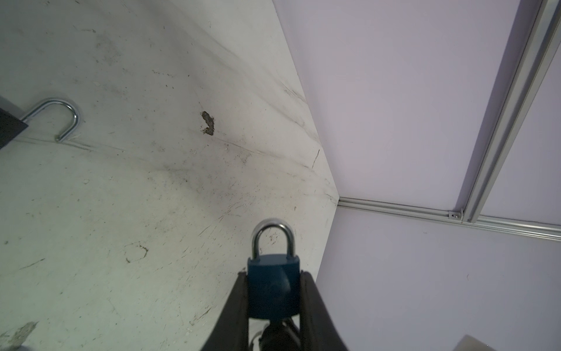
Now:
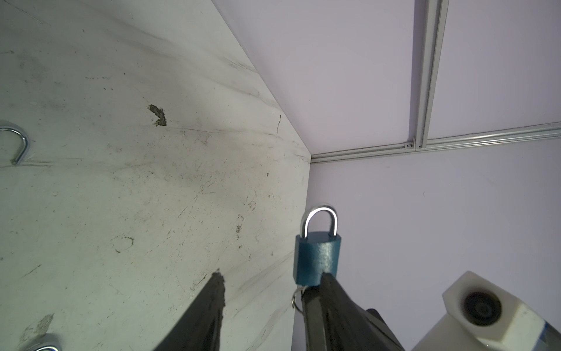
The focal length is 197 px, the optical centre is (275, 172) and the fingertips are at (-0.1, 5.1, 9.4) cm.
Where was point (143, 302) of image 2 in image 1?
[136, 328]
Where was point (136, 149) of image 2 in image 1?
[177, 153]
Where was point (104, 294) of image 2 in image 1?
[98, 309]
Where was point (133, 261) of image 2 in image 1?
[139, 276]
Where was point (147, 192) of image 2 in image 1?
[176, 200]
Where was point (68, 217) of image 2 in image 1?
[90, 210]
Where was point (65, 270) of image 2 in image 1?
[67, 271]
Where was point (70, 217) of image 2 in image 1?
[92, 210]
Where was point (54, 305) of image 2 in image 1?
[42, 311]
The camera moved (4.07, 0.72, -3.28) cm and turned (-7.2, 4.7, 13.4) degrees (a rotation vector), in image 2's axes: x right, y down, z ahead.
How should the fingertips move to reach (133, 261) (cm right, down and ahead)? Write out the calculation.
Match in image 1: (139, 276)
Lens distortion: small
With the camera's turn undone = (139, 276) rotated by (7.2, -4.7, -13.4) degrees = (149, 280)
Parallax in y = 280 - 261 = 19 px
Pixels from centre = 280 - 172 = 108 px
Depth = (focal length * move down - pixels from centre * move ahead) / parallax = (197 * 0.72 - 108 * (-3.28)) / 19 = (141.84 - (-354.24)) / 19 = 496.08 / 19 = 26.1 cm
Right of the camera ~ -18.8 cm
Down from the camera ~ 11.0 cm
Offset = (right, down, depth) - fingertips = (-18.8, 11.0, 26.1) - (-0.1, 5.1, 9.4) = (-18.7, 5.9, 16.7) cm
Between the fingers? no
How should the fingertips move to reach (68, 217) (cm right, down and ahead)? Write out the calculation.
Match in image 1: (90, 210)
Lens distortion: small
With the camera's turn undone = (90, 210) rotated by (7.2, -4.7, -13.4) degrees = (76, 233)
Parallax in y = 233 - 217 = 16 px
Pixels from centre = 233 - 172 = 61 px
Depth = (focal length * move down - pixels from centre * move ahead) / parallax = (197 * 0.72 - 61 * (-3.28)) / 16 = (141.84 - (-200.08)) / 16 = 341.92 / 16 = 21.4 cm
Right of the camera ~ -22.5 cm
Down from the camera ~ 4.6 cm
Offset = (right, down, depth) - fingertips = (-22.5, 4.6, 21.4) - (-0.1, 5.1, 9.4) = (-22.4, -0.5, 12.0) cm
Between the fingers? no
